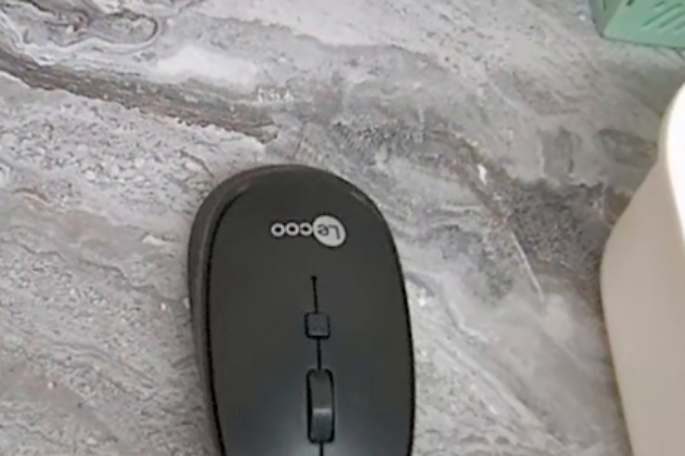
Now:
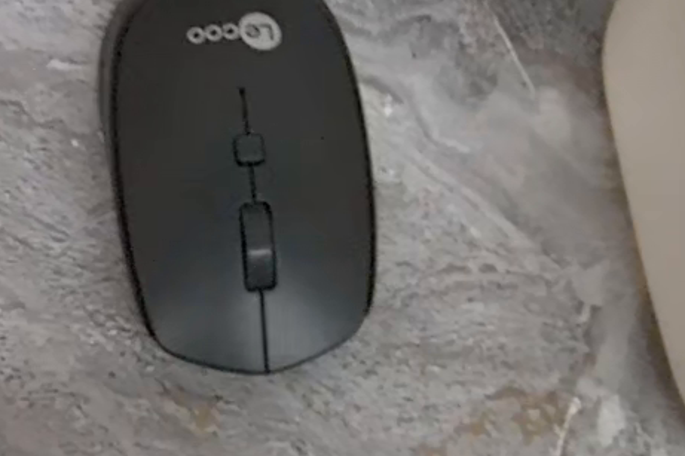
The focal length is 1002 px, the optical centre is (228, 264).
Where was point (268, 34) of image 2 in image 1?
[335, 233]
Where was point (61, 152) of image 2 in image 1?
[152, 313]
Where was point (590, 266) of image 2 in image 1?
[588, 446]
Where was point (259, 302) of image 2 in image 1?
[318, 453]
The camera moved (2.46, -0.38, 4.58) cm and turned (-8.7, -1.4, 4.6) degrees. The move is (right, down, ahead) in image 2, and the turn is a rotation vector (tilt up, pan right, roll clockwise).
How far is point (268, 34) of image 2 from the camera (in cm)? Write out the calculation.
In image 1: (335, 233)
Lens distortion: small, but non-square pixels can throw off triangulation
Depth by eye ≈ 21.9 cm
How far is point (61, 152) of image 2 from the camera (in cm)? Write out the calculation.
In image 1: (152, 313)
Lens distortion: small
With the camera's turn undone = (152, 313) rotated by (8.7, 1.4, -4.6) degrees = (174, 166)
Disparity in x = 174 - 61 = 113 px
Pixels from centre = 174 - 228 = -54 px
Depth = (focal length * move right - pixels from centre * move ahead) / disparity = (1002 * 2.46 - (-54) * 4.58) / 113 = (2464.92 - (-247.32)) / 113 = 2712.24 / 113 = 24.0 cm
